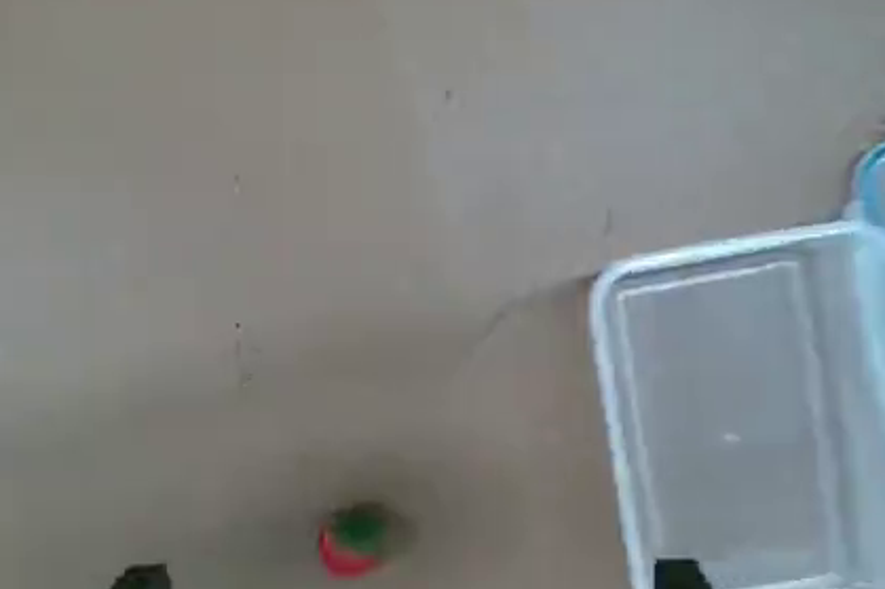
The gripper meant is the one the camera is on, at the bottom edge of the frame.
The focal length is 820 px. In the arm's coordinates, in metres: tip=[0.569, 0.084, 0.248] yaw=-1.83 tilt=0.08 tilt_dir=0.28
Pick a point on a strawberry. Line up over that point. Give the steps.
Strawberry: at (353, 543)
Where the gripper would land: (470, 367)
Gap right in the picture ≈ -0.058 m
Gap up in the picture ≈ -0.086 m
Picture right, in the arm's axes = (cos(yaw), sin(yaw)) = (cos(-1.83), sin(-1.83)) = (-0.256, -0.967)
Picture up, in the arm's axes = (-sin(yaw), cos(yaw)) = (0.967, -0.256)
Move = gap right · picture right + gap up · picture up = -0.058 · (-0.256, -0.967) + (-0.086) · (0.967, -0.256) = (-0.068, 0.078) m
Goal = tip + move = (0.569, 0.084) + (-0.068, 0.078) = (0.501, 0.162) m
Length of the move = √((-0.068)² + 0.078²) = 0.103 m
Lined up before the move (within 0.02 m)? 0.103 ≥ 0.02, so no
